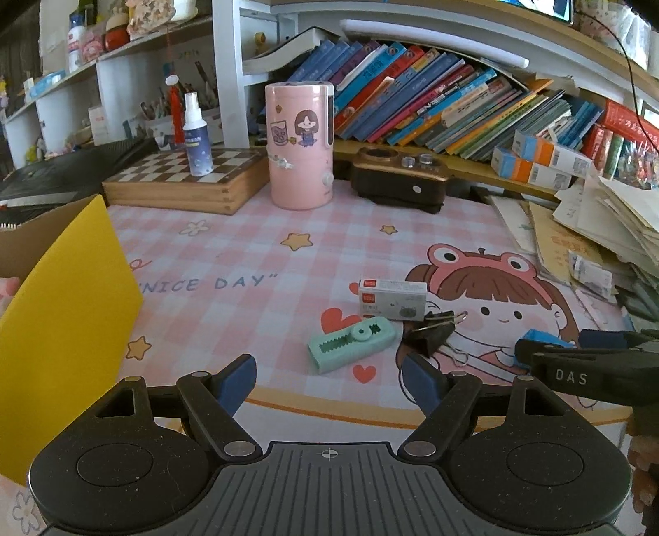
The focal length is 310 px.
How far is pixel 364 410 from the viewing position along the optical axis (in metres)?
0.193

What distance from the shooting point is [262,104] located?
0.477m

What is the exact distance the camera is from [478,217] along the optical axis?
0.391m

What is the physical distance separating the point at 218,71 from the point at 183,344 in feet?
1.368

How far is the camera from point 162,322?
24.4 cm

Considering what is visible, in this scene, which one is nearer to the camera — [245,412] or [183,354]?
[245,412]

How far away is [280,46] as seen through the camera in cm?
37.4

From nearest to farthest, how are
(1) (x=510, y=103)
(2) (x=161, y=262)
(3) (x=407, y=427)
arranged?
1. (3) (x=407, y=427)
2. (2) (x=161, y=262)
3. (1) (x=510, y=103)

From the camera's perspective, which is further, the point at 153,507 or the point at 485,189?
the point at 485,189

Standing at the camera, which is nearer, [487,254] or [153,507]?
[153,507]

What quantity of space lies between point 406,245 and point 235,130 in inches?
13.53

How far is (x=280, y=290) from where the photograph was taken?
278mm

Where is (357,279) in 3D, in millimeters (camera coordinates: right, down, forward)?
(24, -5, 290)

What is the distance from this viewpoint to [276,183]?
0.373m

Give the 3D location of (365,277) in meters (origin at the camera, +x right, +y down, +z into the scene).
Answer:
(0.032, -0.006, 0.293)

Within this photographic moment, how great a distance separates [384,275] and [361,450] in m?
0.243

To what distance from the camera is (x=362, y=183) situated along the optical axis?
39.3cm

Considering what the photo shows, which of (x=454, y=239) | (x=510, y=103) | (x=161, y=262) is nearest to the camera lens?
(x=161, y=262)

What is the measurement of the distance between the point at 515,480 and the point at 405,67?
533mm

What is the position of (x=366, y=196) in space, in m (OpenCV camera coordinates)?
(0.047, -0.121, 0.410)

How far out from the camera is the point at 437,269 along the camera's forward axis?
0.995 ft

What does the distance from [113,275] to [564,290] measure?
0.457 m

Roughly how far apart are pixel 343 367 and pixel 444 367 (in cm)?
7.7
